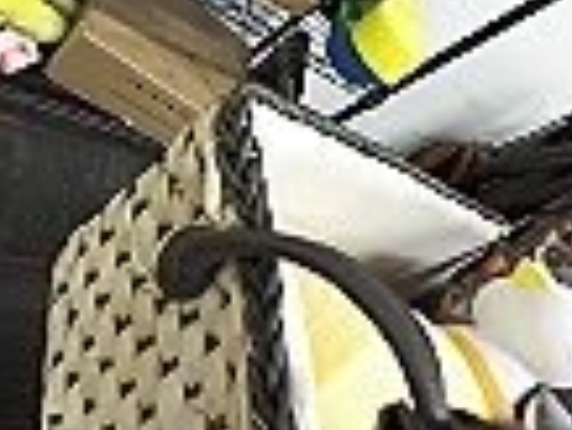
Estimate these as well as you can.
Q: What distance separates the point at (x=13, y=207) from the point at (x=7, y=427), in inches?
A: 12.9
Q: If I'm looking through this camera, how far away is the point at (x=13, y=207), in inches?
A: 30.9
Q: What's the camera depth reading for the point at (x=28, y=359), in inches?
A: 28.8
Q: How far back from the lens is the point at (x=28, y=390), in inches?
A: 28.3
Q: how far apart the point at (x=28, y=390) and the point at (x=2, y=275)
(Unit: inches)
A: 6.9
Q: How far does the point at (x=55, y=201) sit from the point at (x=34, y=228), in inches?
A: 2.3
Q: Depth-wise, which is further back, the point at (x=7, y=427) or the point at (x=55, y=201)?
A: point at (x=55, y=201)
Q: What's the distance to the point at (x=2, y=275) from the camera position, in inches?
A: 29.3
